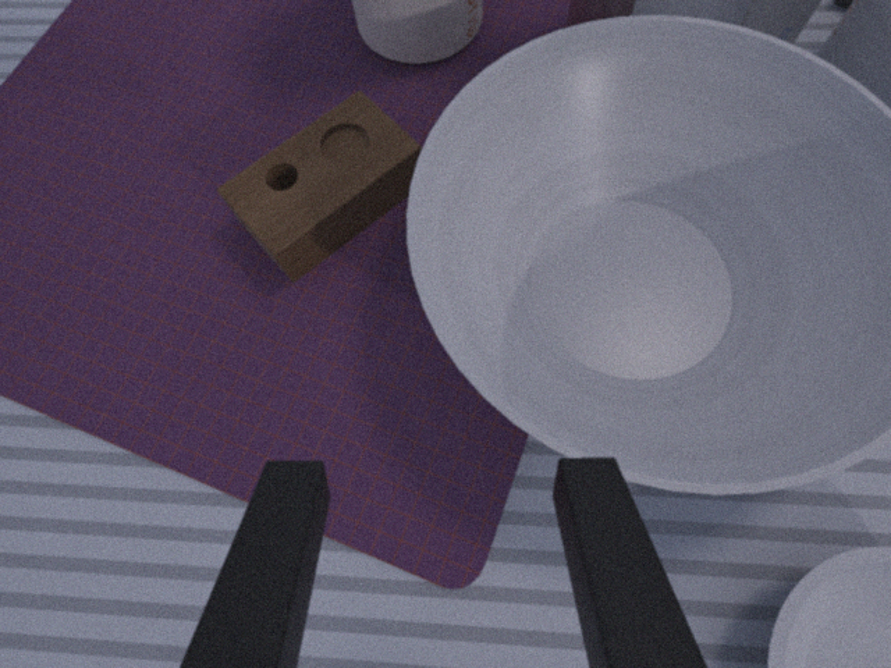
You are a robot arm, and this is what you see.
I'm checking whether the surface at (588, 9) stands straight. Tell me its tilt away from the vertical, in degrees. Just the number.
0
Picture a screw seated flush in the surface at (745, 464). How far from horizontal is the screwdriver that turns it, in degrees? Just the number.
32
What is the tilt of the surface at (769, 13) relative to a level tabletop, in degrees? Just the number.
90
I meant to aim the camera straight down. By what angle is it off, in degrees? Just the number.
20
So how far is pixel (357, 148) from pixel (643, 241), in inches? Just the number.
5
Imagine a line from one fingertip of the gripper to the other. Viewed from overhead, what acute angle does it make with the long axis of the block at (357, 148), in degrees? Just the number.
41
